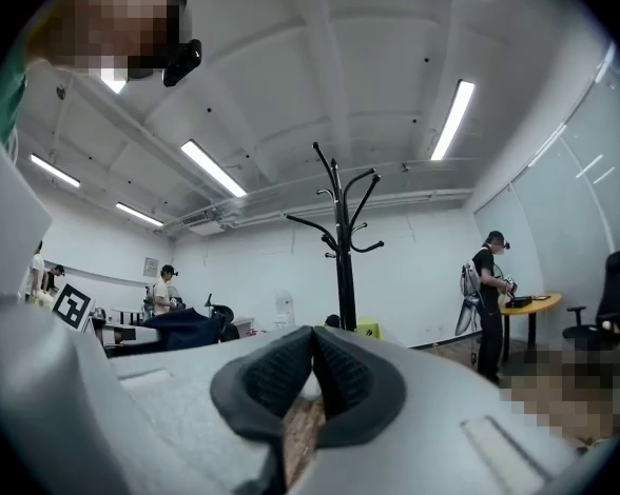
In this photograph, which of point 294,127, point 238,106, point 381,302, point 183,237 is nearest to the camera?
point 238,106

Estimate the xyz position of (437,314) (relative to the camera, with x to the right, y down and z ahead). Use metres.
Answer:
(2.331, 1.244, 2.320)

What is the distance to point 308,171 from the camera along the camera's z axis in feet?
10.978

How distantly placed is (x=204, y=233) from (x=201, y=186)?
54.25 inches

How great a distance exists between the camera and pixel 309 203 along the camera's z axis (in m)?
3.299

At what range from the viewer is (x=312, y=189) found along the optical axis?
3448 mm

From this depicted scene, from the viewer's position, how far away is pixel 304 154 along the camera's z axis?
9.596 ft

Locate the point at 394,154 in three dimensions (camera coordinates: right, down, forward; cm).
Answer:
(182.3, -202.2, 288.3)

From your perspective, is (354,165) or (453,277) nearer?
(453,277)

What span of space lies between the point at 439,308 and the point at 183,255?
6847 mm

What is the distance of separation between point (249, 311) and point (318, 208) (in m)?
2.670

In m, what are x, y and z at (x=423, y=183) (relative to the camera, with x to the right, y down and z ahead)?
(2.344, -1.327, 2.731)

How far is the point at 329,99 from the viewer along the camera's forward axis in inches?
74.08

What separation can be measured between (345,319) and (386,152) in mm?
3609

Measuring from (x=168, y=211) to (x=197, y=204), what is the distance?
1.140 meters

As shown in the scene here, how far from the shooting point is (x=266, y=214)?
3186mm

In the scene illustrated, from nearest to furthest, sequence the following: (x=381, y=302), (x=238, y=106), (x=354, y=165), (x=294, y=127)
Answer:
(x=238, y=106) → (x=294, y=127) → (x=381, y=302) → (x=354, y=165)

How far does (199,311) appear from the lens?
3.675 meters

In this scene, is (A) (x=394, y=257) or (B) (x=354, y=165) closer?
(A) (x=394, y=257)

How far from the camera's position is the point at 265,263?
11.549ft

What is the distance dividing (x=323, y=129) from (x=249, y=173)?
5.921ft

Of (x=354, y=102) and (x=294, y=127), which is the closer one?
(x=354, y=102)

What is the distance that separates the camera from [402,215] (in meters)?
3.030
